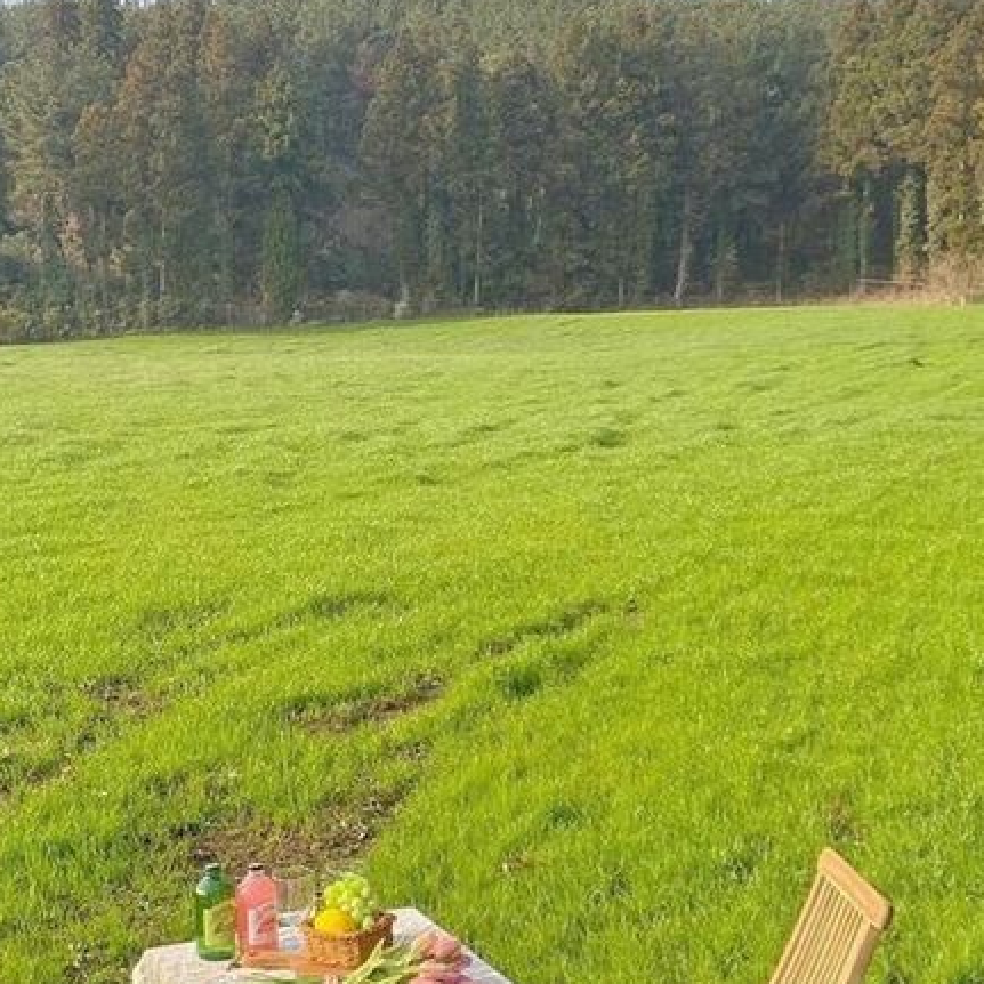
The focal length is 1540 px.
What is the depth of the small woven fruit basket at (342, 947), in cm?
400.8
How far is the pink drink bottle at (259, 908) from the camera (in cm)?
419.5
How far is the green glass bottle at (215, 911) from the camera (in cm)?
417.6
